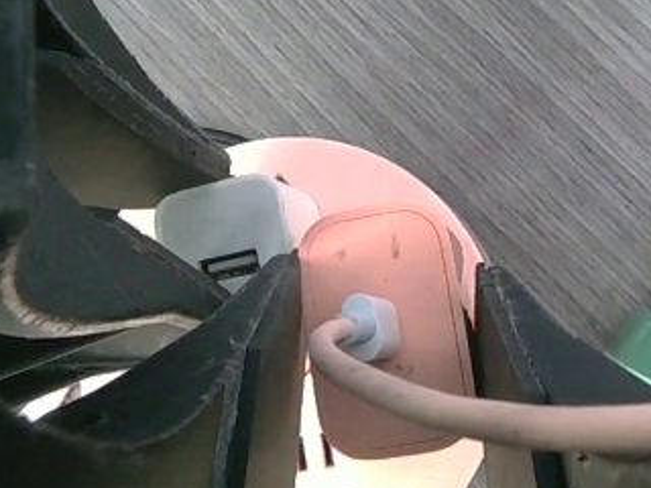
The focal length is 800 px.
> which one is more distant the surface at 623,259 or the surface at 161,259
The surface at 623,259.
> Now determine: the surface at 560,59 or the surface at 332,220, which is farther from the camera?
It's the surface at 560,59.
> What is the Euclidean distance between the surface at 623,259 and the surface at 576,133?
Close to 3.5 centimetres.
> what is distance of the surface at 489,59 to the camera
That's 20.8 centimetres.
